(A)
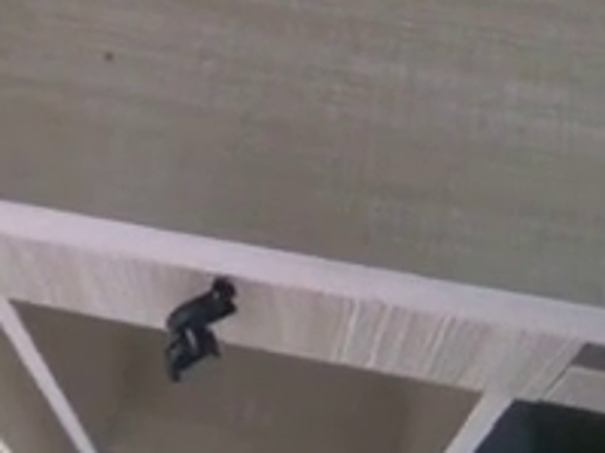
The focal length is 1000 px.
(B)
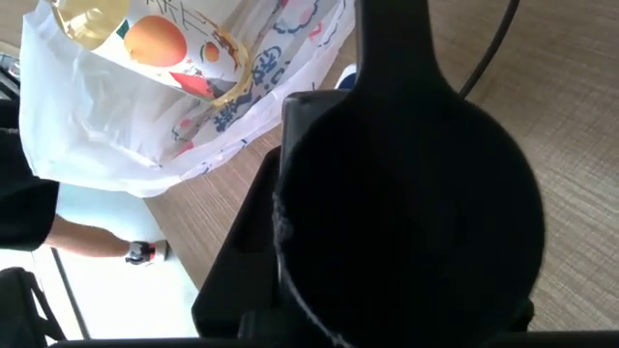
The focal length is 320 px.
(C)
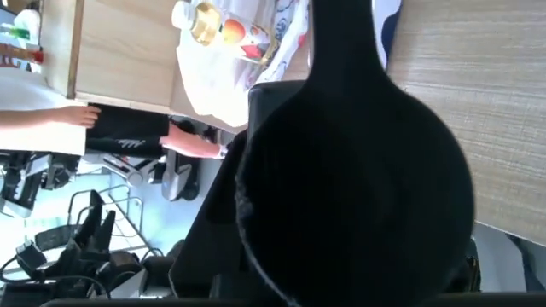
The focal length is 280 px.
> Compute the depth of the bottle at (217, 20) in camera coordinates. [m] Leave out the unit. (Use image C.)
0.439
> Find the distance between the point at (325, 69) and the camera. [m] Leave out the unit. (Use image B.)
0.231
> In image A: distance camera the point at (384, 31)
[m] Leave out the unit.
0.398
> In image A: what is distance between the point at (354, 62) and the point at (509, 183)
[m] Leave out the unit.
0.075
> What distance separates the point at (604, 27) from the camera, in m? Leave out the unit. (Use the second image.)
0.178
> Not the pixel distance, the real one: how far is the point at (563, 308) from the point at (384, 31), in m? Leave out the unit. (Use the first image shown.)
0.127
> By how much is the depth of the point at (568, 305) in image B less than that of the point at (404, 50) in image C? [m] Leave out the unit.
0.189
